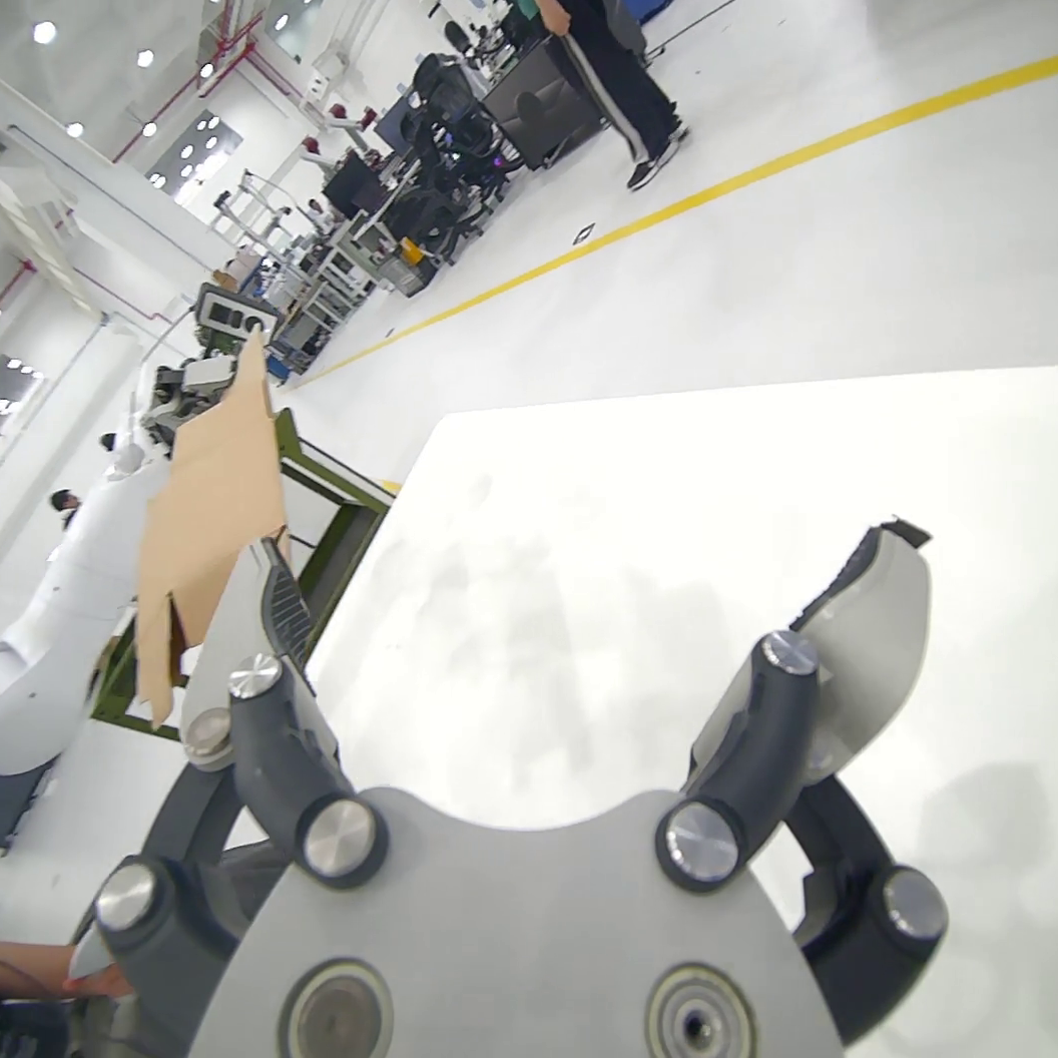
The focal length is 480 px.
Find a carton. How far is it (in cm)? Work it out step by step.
Pixel: (210, 510)
Endpoints: (143, 702), (268, 385)
Apparent size = sqrt((268 - 143)^2 + (702 - 385)^2) = 341 px
Physical size: about 19.7 cm
Distance from the camera = focal length * physical size / apparent size = 480 * 19.7 / 341 = 27.7 cm
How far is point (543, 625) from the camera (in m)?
0.422
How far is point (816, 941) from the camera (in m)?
0.061
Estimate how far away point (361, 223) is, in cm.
263.9
